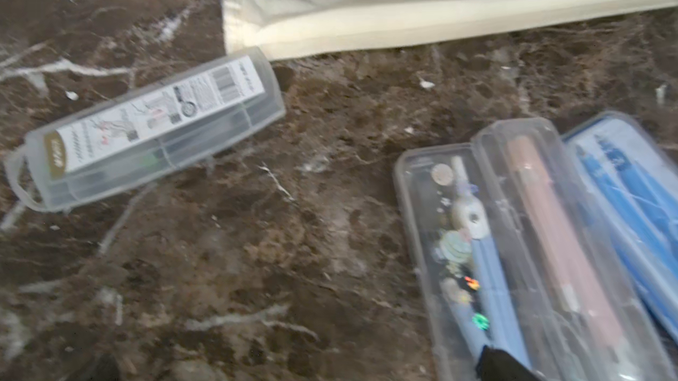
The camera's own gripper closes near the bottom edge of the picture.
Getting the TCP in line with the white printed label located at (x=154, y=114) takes 7.3 cm left and 2.9 cm up.
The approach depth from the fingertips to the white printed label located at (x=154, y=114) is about 11.1 cm.
